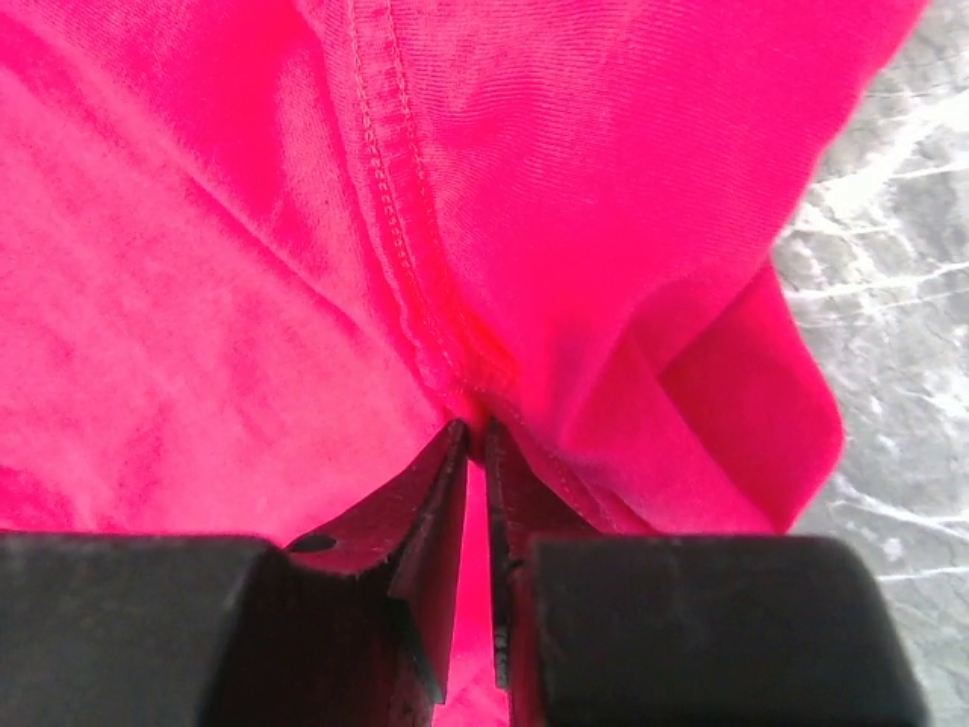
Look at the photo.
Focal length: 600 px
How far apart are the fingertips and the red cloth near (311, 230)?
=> About 6.2 centimetres.
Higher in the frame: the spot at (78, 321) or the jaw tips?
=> The spot at (78, 321).
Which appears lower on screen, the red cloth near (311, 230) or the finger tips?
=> The finger tips.
